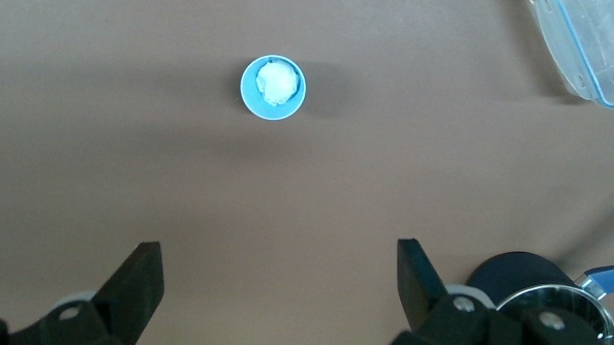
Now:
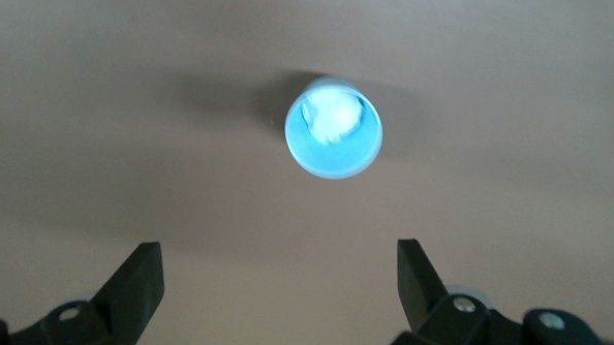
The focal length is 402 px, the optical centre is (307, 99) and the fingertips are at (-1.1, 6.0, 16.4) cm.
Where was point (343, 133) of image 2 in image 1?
[286, 96]
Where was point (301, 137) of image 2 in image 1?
[258, 102]
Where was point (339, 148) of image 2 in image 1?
[284, 107]
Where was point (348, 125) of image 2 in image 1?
[289, 90]
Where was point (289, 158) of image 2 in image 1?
[254, 125]
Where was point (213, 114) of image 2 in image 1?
[195, 97]
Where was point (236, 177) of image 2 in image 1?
[216, 145]
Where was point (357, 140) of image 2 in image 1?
[296, 100]
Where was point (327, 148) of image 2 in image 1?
[276, 108]
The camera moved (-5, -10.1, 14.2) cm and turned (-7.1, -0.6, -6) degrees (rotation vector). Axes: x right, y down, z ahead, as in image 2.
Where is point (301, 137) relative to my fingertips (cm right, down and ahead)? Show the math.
In image 1: (258, 102)
Lens distortion: small
Corrected for the turn = (258, 102) rotated by (7.1, 0.6, 6) degrees = (264, 47)
Disparity in y = 47 - 137 = -90 px
Pixels from centre = 47 - 99 = -52 px
Depth = (focal length * move down - pixels from centre * move ahead) / disparity = (402 * (-10.1) - (-52) * 14.2) / (-90) = (-4060.2 - (-738.4)) / (-90) = -3321.8 / (-90) = 36.9 cm
Right of the camera = (x - centre x) * depth / focal length = (301 - 307) * 36.9 / 402 = -0.6 cm
Down from the camera = (y - centre y) * depth / focal length = (137 - 99) * 36.9 / 402 = 3.5 cm
From the fingertips = (right, down, depth) - fingertips = (-0.6, 3.5, 36.9) - (-1.1, 6.0, 16.4) = (0.5, -2.5, 20.5) cm
Would the fingertips close on that exact spot? no
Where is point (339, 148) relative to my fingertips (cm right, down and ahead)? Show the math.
In image 1: (284, 107)
Lens distortion: small
Corrected for the turn = (284, 107) rotated by (7.1, 0.6, 6) degrees = (290, 55)
Disparity in y = 55 - 148 = -93 px
Pixels from centre = 55 - 99 = -44 px
Depth = (focal length * move down - pixels from centre * move ahead) / disparity = (402 * (-10.1) - (-44) * 14.2) / (-93) = (-4060.2 - (-624.8)) / (-93) = -3435.4 / (-93) = 36.9 cm
Right of the camera = (x - centre x) * depth / focal length = (339 - 307) * 36.9 / 402 = 2.9 cm
Down from the camera = (y - centre y) * depth / focal length = (148 - 99) * 36.9 / 402 = 4.5 cm
From the fingertips = (right, down, depth) - fingertips = (2.9, 4.5, 36.9) - (-1.1, 6.0, 16.4) = (4.0, -1.5, 20.5) cm
Would the fingertips close on that exact spot? no
